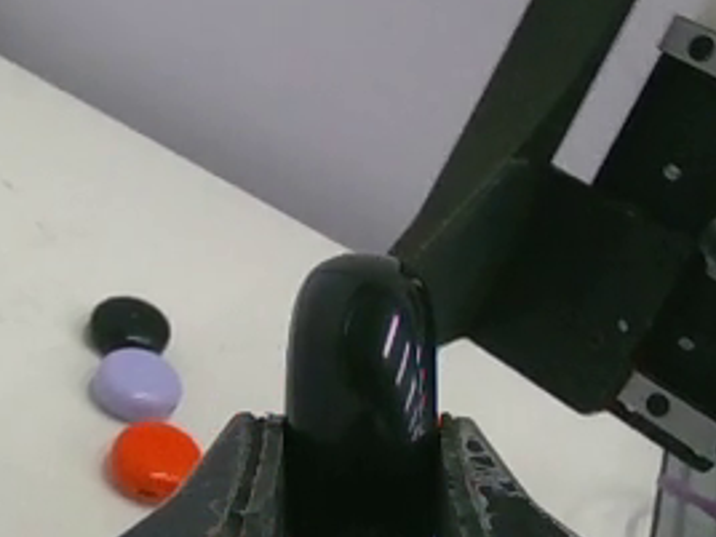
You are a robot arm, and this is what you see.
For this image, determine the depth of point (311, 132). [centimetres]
It's 86.9 cm away.
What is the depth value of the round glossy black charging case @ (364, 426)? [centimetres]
12.9 cm from the camera.
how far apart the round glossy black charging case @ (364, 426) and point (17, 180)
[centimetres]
It's about 66.3 cm.
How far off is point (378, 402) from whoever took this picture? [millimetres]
Close to 129 mm.
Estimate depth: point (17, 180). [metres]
0.742 m, roughly.
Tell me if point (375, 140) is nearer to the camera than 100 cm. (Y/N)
Y
